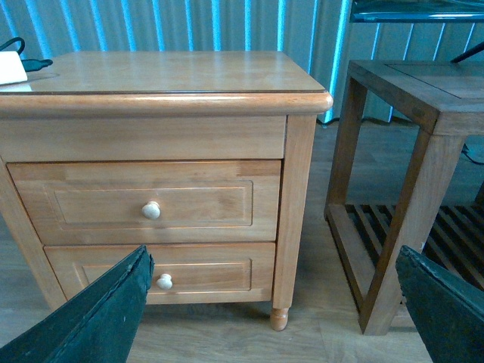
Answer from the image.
Question: Am I, at my fingertips, closer than 20 centimetres to the drawer @ x=79, y=203?
Answer: No

